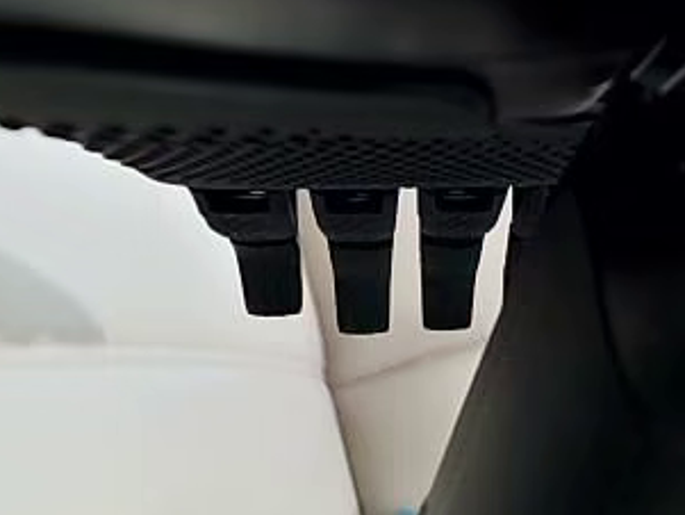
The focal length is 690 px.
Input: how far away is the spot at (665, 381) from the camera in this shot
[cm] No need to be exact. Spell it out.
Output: six centimetres
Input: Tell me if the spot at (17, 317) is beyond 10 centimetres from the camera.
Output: yes
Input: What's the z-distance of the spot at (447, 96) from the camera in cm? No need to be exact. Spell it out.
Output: seven centimetres
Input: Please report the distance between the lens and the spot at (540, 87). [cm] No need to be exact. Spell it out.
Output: six centimetres
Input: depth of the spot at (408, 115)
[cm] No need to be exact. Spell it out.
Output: seven centimetres
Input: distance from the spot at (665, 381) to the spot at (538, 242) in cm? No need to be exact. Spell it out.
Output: two centimetres
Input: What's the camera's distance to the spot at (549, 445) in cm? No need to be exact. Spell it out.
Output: seven centimetres
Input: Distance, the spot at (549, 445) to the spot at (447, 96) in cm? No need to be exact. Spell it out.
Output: four centimetres
